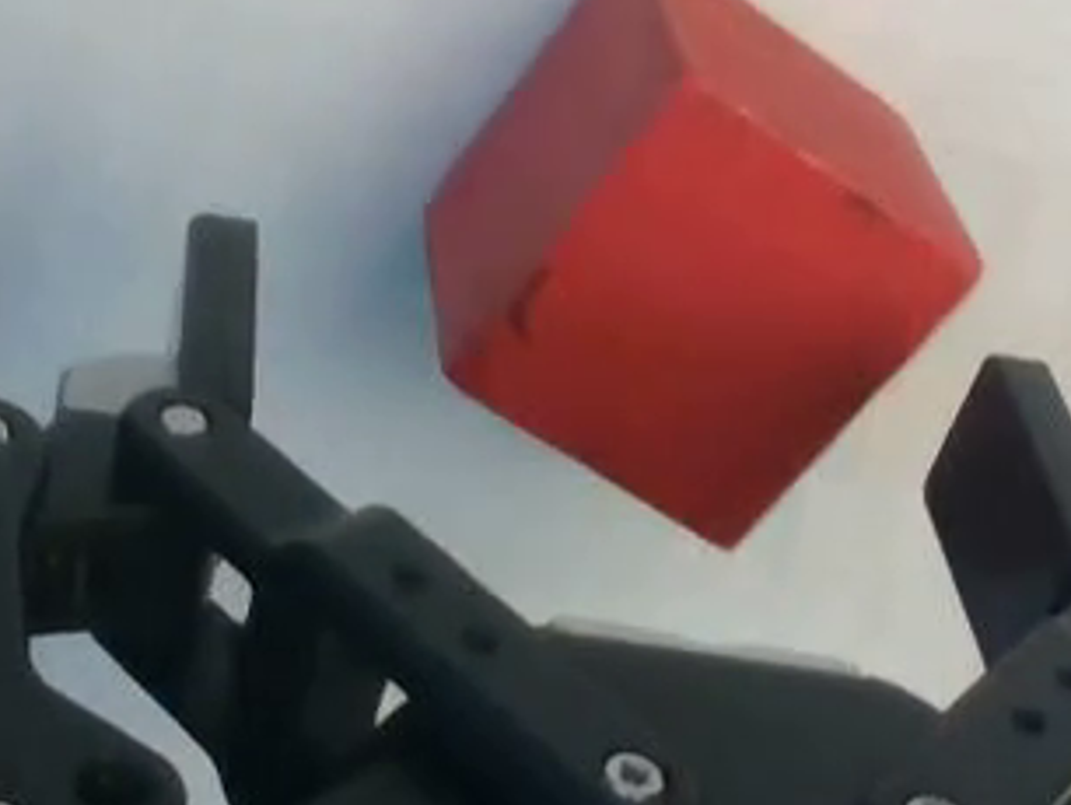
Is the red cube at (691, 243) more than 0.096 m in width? no
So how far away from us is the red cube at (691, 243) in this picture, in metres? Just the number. 0.257
